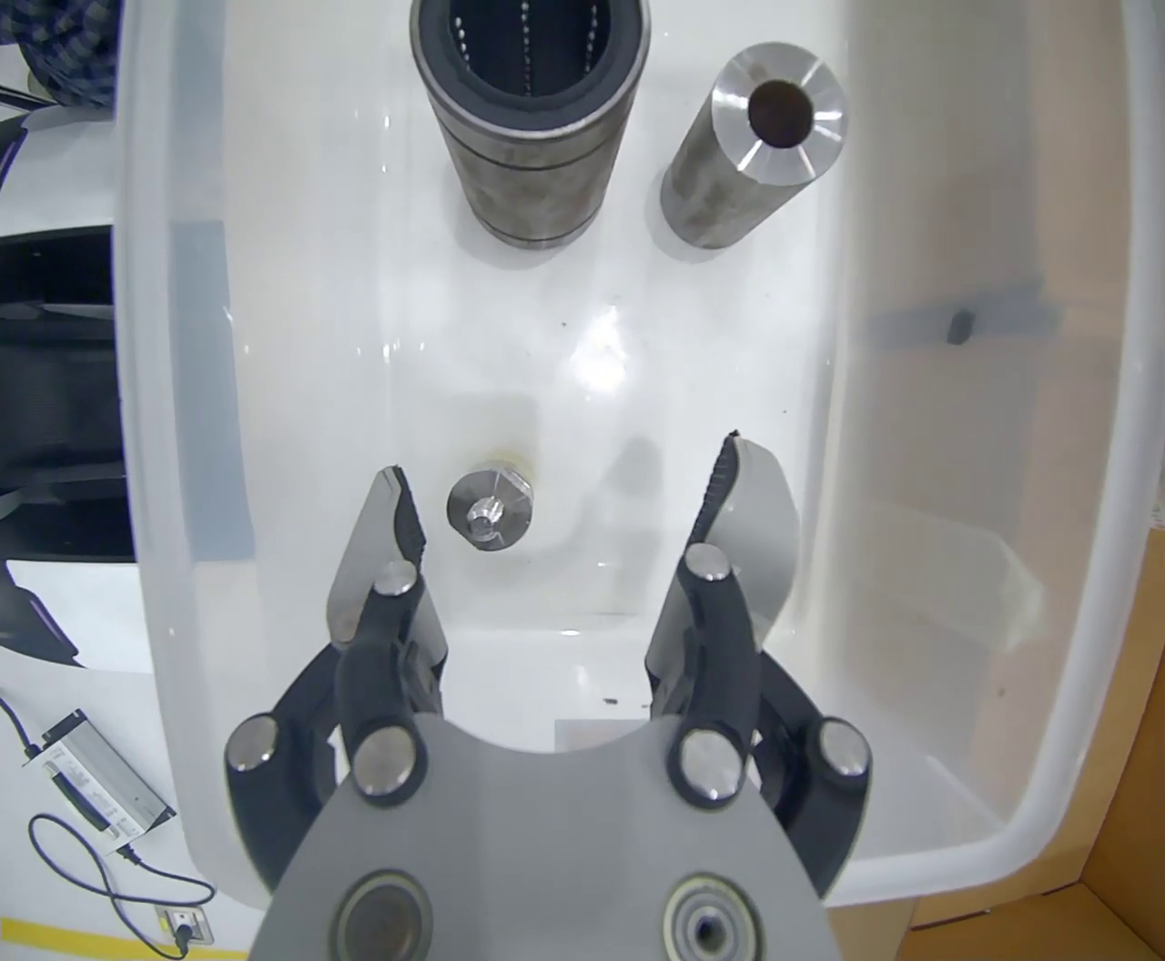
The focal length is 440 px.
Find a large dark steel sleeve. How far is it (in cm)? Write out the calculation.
Location: (766, 131)
Opposite edges: (696, 118), (813, 181)
Size in pixels = √((813 - 696)² + (181 - 118)²) = 133 px
True size ≈ 3.6 cm
Distance from the camera = focal length · true size / size in pixels = 440 · 3.6 / 133 = 11.9 cm
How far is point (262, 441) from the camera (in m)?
0.167
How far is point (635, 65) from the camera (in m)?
0.087
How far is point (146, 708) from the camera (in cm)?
69.4
